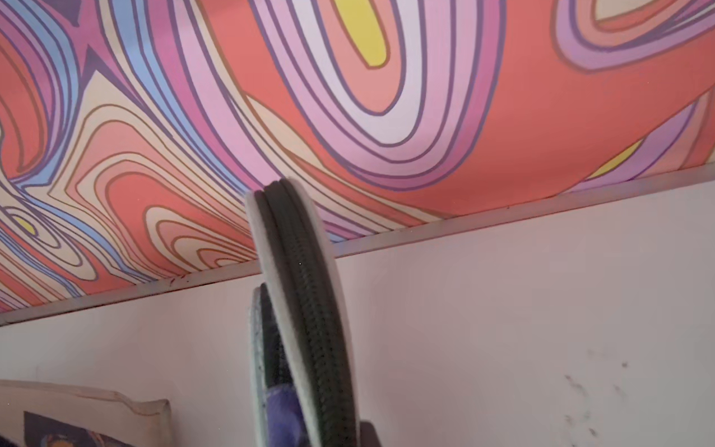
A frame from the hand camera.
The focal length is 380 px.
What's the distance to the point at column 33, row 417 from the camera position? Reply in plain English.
The point at column 33, row 417 lies at roughly 22.4cm from the camera.
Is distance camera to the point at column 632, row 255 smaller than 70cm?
yes
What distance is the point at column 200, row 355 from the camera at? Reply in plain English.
The depth of the point at column 200, row 355 is 41.4cm.
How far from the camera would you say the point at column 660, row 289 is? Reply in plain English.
The distance from the camera to the point at column 660, row 289 is 32.1cm.
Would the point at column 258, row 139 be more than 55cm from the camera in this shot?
no
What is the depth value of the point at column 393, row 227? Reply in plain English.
The z-distance from the camera to the point at column 393, row 227 is 46.0cm.
